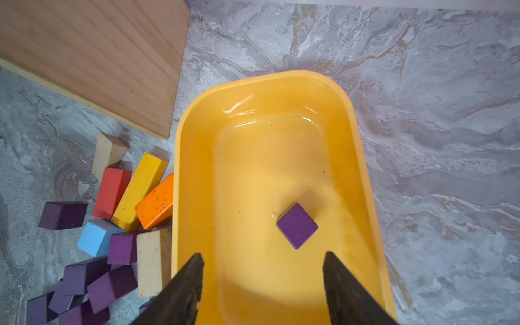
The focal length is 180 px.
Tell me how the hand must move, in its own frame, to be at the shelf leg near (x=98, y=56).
It's 0.144 m to the left, 0.092 m up and 0.118 m forward.
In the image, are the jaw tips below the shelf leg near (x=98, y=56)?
Yes.
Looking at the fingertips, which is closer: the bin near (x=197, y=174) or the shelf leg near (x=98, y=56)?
Pretty sure it's the bin.
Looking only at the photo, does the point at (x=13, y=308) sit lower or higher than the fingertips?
The point at (x=13, y=308) is lower in the photo.
